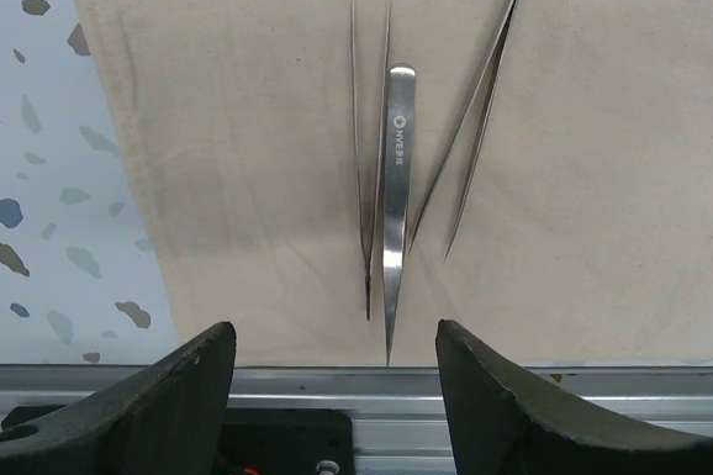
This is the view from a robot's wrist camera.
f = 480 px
Q1. The slim silver instrument near (400, 105) right of the gripper? Reply YES or NO.
A1. YES

Q2. Quick one: fingertip distance to the tweezers near (494, 52) in millimeters?
A2. 112mm away.

Q3. Sideways distance, fingertips to the cloth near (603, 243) in millimeters?
A3. Should be 112mm right.

Q4. In the direction the fingers point, how far is the cloth ahead of the jaws in millimeters?
A4. 57mm in the pointing direction.

Q5. How far forward of the tool tip is the slim silver instrument near (400, 105), along the tool axis in millimeters?
A5. Approximately 81mm.

